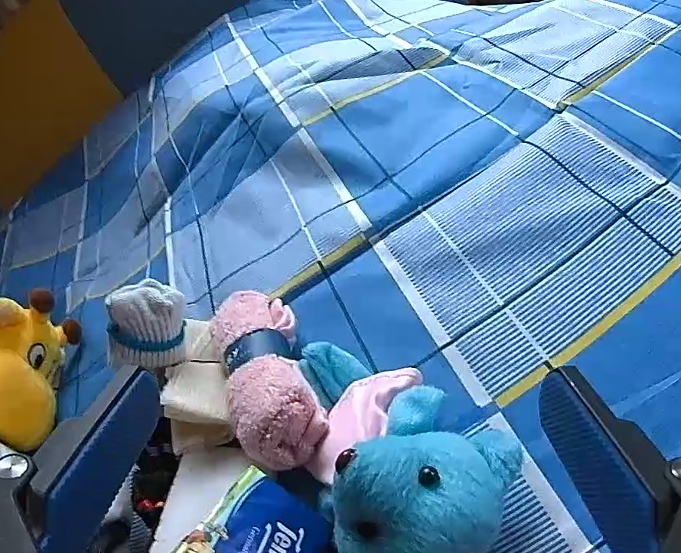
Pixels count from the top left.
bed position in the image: (512, 170)
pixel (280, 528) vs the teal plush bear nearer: The teal plush bear.
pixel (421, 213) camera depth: 320 millimeters.
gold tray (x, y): No gold tray in view.
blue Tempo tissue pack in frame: Yep.
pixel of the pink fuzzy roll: (267, 384)
